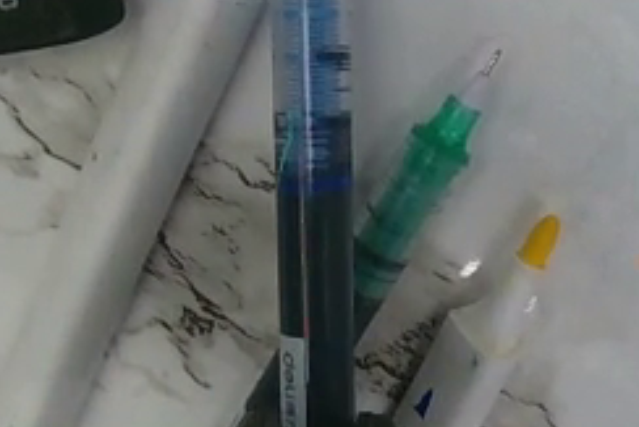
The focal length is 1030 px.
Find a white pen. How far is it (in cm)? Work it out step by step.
Position in the image: (208, 6)
Edges: (92, 147), (178, 185)
Size in pixels = √((178 - 92)² + (185 - 147)²) = 94 px
True size ≈ 1.2 cm
Depth = focal length × true size / size in pixels = 1030 × 1.2 / 94 = 13.1 cm
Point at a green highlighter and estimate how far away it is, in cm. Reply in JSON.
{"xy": [433, 158], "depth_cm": 13.7}
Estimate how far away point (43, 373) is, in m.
0.149
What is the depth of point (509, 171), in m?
0.145
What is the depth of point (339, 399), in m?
0.135
